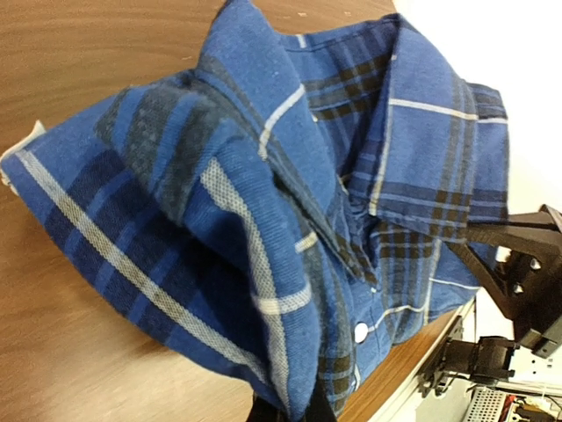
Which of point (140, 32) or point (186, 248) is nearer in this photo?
point (186, 248)

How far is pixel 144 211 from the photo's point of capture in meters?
0.073

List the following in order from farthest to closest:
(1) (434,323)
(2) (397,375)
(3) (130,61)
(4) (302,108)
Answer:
(1) (434,323) → (2) (397,375) → (3) (130,61) → (4) (302,108)

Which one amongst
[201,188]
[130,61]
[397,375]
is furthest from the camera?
[397,375]

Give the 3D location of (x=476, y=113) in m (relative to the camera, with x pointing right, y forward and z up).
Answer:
(0.107, 0.138, 0.060)

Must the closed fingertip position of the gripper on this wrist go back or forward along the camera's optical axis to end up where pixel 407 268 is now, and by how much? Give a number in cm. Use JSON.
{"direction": "forward", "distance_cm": 7.8}

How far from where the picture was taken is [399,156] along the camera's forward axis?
0.483 feet

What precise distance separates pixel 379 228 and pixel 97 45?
242 millimetres

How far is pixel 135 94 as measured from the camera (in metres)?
0.064

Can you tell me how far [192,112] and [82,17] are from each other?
22.0 centimetres

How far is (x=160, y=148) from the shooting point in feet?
0.200

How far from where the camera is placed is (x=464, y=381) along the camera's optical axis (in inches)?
22.85

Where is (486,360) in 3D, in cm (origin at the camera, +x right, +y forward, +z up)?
(33.2, 38.1, -23.5)

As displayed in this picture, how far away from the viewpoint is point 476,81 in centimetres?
47.2

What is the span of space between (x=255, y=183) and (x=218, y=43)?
0.053 metres

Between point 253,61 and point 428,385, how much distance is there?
21.50 inches

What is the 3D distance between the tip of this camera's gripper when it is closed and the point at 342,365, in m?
0.019

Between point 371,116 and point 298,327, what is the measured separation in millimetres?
124

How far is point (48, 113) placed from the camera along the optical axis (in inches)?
5.80

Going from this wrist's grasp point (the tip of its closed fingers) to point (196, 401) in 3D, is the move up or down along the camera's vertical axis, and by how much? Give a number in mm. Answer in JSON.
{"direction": "down", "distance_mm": 93}

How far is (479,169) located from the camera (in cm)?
15.1

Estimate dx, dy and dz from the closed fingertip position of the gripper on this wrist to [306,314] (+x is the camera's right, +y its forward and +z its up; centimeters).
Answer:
(0.3, -2.7, 3.1)

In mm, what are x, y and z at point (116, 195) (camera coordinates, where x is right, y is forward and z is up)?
(-46, 69, 6)

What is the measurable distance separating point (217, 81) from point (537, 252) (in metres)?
0.188

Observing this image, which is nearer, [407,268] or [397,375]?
[407,268]

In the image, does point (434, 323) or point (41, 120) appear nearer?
point (41, 120)

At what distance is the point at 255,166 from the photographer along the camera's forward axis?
0.204ft
